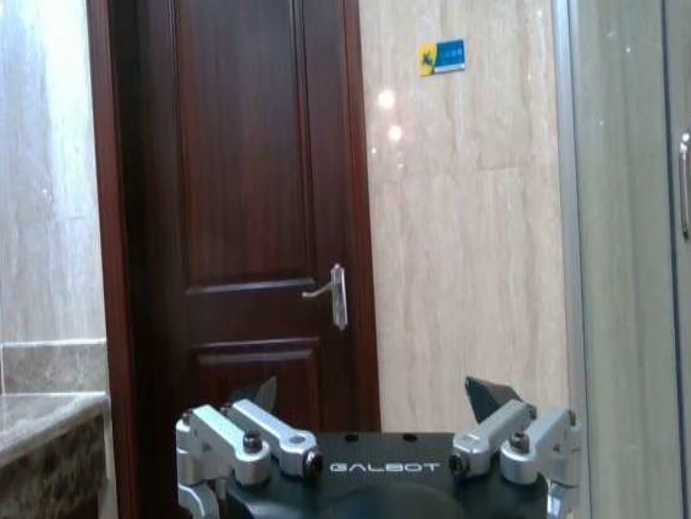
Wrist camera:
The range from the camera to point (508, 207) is 1093 millimetres.
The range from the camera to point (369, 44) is 1151 millimetres.
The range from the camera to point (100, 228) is 1269 millimetres.
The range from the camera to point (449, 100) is 1116 millimetres.
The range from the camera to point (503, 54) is 1091 millimetres.
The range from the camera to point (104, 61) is 1257 millimetres.
